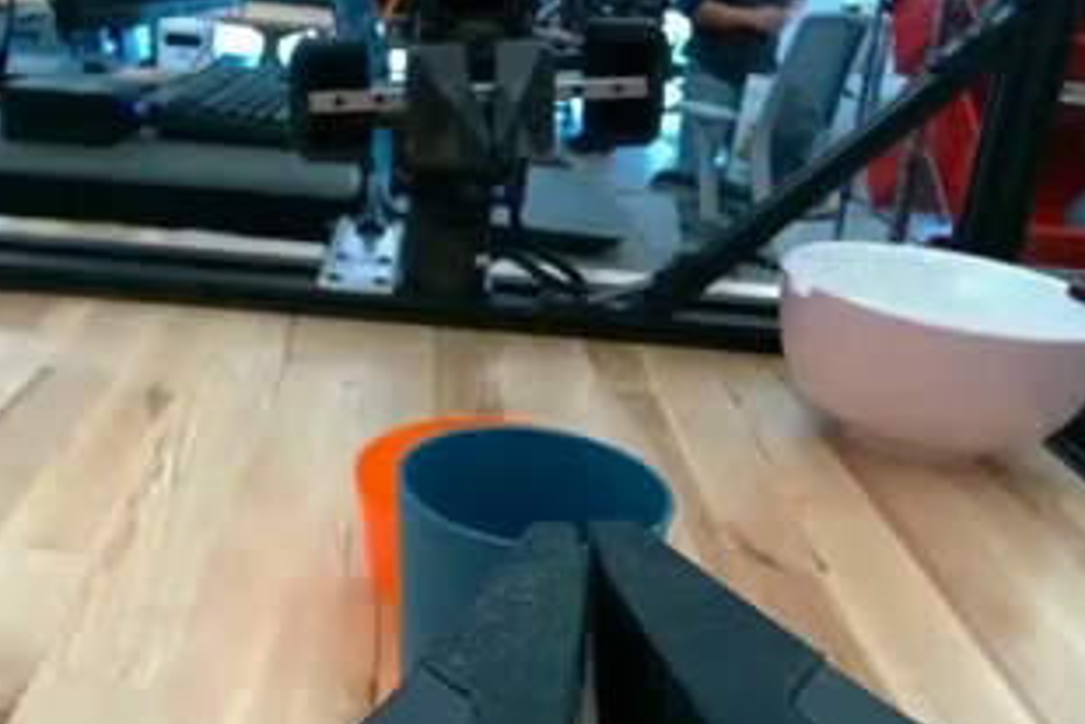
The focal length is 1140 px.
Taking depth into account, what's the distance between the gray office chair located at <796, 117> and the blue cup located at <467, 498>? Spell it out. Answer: Three thousand four hundred seventy-nine millimetres.
